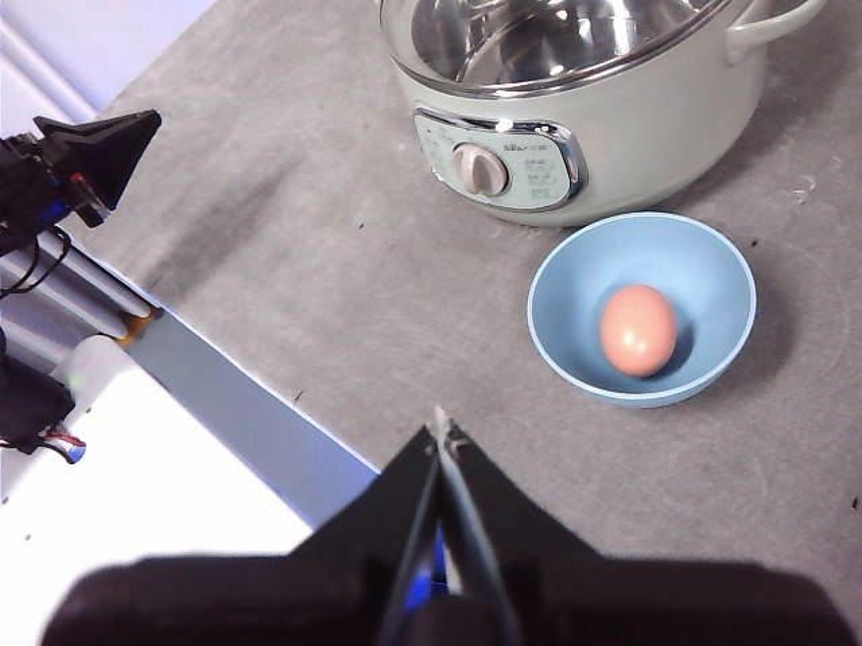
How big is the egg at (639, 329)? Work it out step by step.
Real span ≈ 5.6 cm
Opposite edges: (639, 284), (639, 376)
Apparent span = 376 − 284 = 92 px
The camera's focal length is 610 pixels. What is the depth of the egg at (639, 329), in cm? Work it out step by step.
Distance = focal length × real span ÷ apparent span = 610 × 5.6 ÷ 92 = 37.1 cm
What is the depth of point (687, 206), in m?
0.42
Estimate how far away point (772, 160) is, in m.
0.42
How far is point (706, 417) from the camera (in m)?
0.35
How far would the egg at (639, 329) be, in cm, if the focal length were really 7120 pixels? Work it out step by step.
Distance = focal length × real span ÷ apparent span = 7120 × 5.6 ÷ 92 = 433.4 cm
